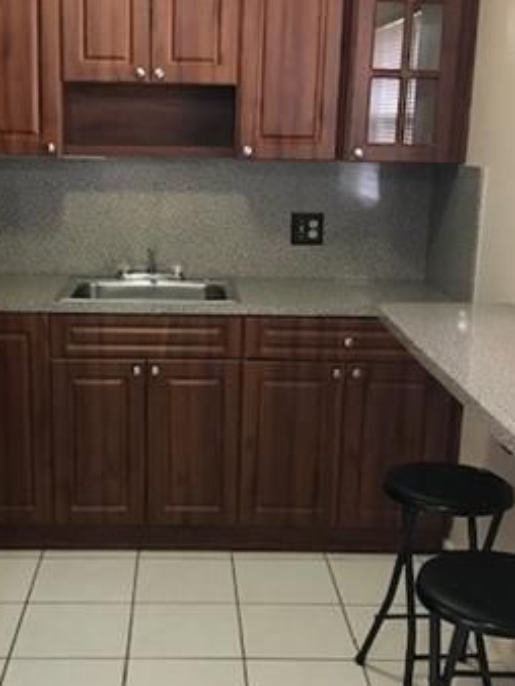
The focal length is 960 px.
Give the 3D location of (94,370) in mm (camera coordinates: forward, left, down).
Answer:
(3297, 567, 95)

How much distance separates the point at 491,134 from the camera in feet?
10.5

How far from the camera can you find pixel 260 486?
135 inches

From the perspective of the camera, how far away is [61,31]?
3273mm

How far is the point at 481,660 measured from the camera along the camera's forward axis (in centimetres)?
231

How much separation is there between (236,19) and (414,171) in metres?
0.97

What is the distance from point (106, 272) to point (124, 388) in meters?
0.66

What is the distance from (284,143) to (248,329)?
2.23 feet

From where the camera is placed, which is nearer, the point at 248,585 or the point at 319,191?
the point at 248,585

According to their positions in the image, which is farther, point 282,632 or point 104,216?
point 104,216

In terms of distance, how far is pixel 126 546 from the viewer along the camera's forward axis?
136 inches

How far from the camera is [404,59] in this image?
336cm

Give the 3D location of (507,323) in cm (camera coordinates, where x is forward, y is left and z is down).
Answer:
(268, -69, -5)

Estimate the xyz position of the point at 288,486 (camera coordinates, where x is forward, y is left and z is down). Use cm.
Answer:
(343, -11, 51)

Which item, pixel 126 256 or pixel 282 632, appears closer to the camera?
pixel 282 632

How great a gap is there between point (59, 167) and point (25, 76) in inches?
19.8

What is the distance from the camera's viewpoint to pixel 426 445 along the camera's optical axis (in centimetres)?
342

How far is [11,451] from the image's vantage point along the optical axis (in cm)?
333

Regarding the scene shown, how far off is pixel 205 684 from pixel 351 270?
72.9 inches

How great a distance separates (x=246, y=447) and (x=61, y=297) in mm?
845

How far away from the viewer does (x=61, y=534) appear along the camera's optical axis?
11.2 ft
